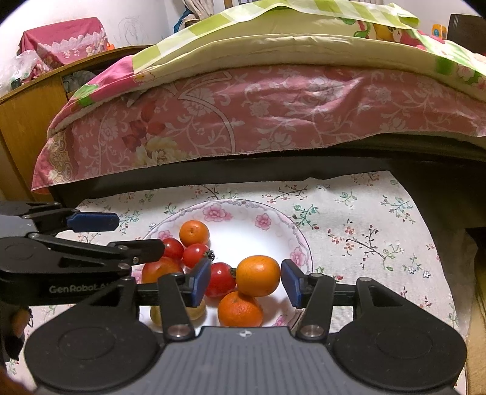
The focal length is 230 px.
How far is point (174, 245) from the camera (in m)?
0.217
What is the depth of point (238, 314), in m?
0.154
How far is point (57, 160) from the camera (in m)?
0.338
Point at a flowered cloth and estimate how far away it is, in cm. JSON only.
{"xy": [380, 231], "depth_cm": 21.6}
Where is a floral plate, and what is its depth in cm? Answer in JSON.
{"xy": [299, 240], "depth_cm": 19.5}
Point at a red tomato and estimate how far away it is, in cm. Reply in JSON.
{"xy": [219, 279], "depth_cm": 18.2}
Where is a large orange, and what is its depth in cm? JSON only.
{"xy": [258, 275], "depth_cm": 13.7}
